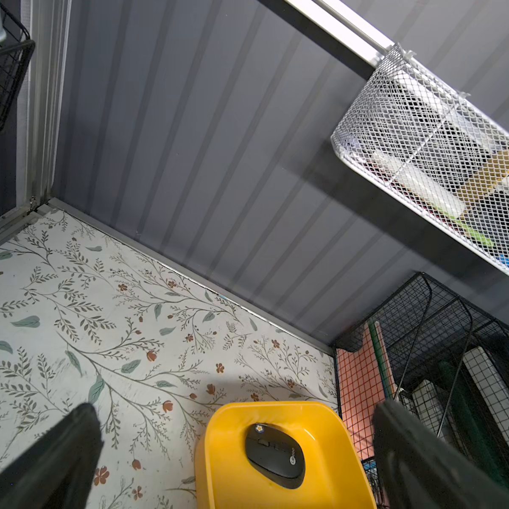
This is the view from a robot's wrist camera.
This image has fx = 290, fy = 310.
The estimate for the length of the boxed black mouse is 9 cm.
